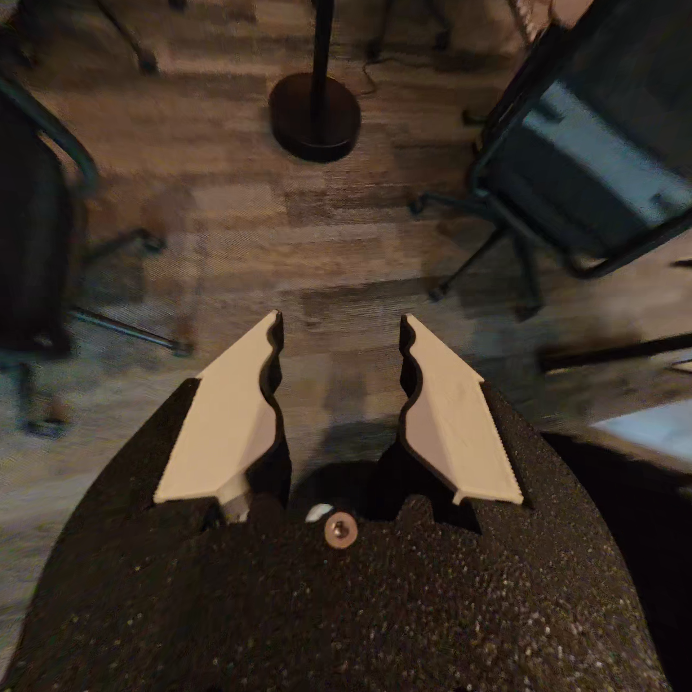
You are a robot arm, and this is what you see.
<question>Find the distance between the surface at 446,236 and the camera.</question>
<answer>1214 millimetres</answer>
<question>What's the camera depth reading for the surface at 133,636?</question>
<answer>40 millimetres</answer>
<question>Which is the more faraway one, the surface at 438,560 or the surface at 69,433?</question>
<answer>the surface at 69,433</answer>
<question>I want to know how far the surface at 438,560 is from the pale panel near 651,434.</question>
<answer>1011 millimetres</answer>
